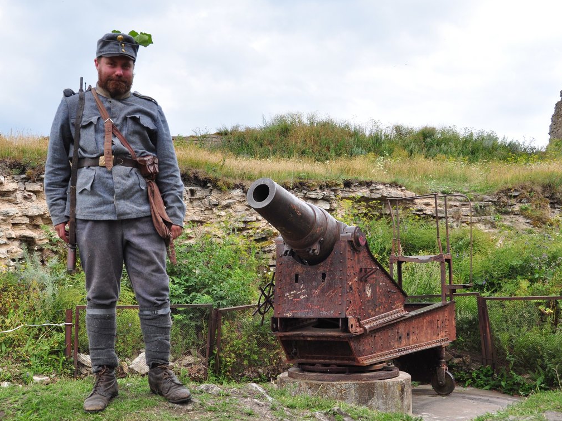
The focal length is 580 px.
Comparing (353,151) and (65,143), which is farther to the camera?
(353,151)

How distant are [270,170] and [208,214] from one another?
211cm

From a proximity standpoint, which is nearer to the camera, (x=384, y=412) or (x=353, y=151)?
(x=384, y=412)

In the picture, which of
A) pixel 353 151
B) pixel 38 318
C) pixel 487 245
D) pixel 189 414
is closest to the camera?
pixel 189 414

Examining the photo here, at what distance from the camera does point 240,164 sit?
1183 centimetres

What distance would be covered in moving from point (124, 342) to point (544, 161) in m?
14.4

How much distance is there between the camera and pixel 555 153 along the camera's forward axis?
18852 millimetres

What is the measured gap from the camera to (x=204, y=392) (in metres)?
3.92

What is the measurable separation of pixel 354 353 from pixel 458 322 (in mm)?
3463

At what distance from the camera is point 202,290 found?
7527 millimetres

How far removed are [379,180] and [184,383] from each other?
27.7 ft

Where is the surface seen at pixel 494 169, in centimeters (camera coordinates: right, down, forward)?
(531, -102, 1474)

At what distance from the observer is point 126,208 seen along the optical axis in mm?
3413

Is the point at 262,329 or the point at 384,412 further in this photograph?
the point at 262,329

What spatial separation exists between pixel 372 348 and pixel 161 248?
2.48m

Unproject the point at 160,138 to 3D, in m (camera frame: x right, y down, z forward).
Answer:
(-0.78, -0.46, 3.75)

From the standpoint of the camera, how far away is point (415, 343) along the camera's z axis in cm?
590

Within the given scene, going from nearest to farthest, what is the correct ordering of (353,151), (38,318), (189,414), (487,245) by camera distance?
(189,414)
(38,318)
(487,245)
(353,151)

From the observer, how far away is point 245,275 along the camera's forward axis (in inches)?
323

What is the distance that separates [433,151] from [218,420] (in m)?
15.7

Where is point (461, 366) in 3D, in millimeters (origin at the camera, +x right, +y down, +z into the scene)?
(2348, 2031, 7662)

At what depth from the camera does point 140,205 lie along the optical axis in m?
3.47

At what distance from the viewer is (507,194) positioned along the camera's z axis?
13.0 m
